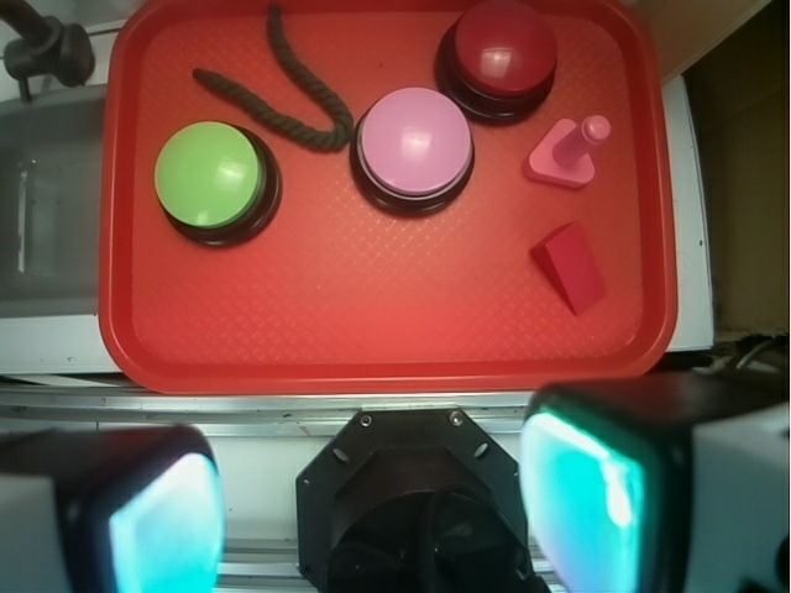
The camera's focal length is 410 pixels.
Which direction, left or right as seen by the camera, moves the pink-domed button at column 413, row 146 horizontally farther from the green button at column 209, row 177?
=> right
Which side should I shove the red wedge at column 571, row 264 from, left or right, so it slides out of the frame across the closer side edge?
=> left
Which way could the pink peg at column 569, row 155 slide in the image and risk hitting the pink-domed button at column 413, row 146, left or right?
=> left
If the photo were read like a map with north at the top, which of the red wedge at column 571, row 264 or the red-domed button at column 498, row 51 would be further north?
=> the red-domed button
